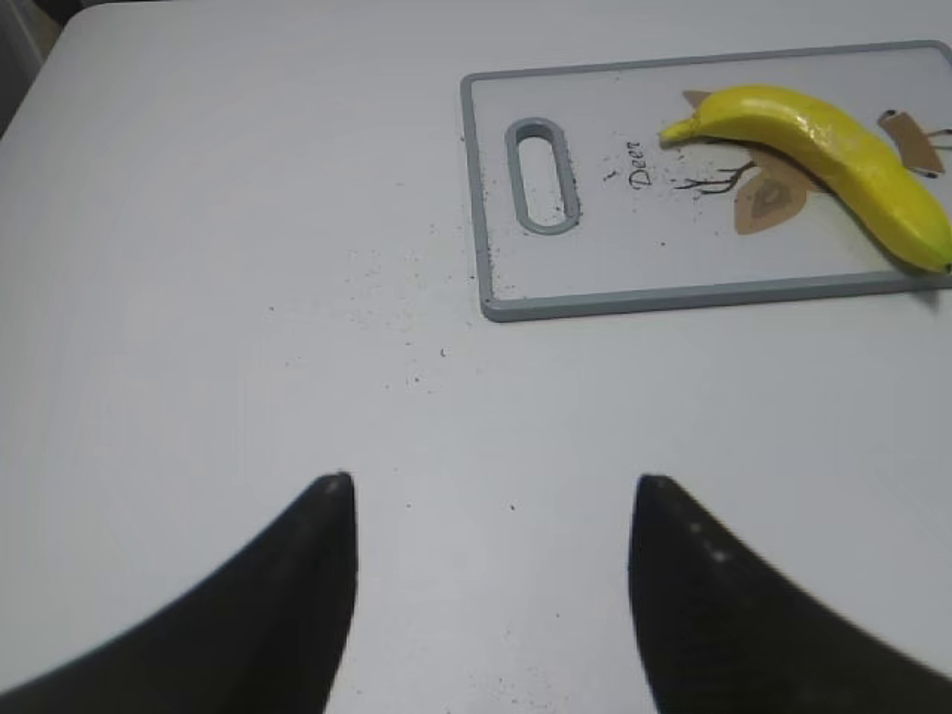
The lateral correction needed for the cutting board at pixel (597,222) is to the right.
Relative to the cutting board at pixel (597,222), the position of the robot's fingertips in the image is lower.
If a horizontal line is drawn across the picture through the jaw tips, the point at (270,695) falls below it.
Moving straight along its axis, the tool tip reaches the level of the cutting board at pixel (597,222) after 13.7 in.
